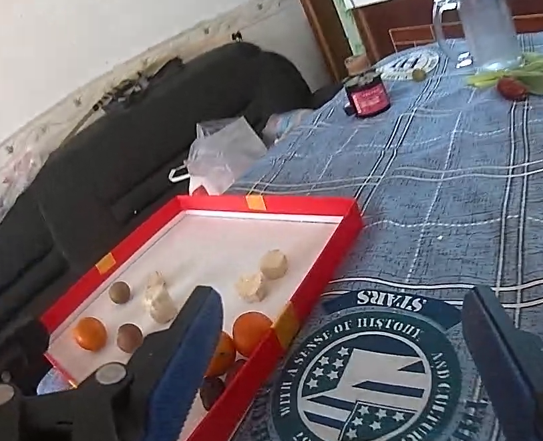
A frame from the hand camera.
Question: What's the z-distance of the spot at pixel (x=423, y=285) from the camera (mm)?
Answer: 273 millimetres

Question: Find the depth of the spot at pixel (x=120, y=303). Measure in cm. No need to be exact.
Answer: 39 centimetres

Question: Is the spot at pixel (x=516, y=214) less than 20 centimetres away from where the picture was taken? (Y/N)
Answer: N

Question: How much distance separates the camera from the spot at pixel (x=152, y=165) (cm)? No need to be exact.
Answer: 122 centimetres

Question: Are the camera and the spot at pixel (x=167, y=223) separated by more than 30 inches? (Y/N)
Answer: N

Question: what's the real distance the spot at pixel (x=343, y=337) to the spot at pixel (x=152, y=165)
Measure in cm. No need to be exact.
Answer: 107 centimetres

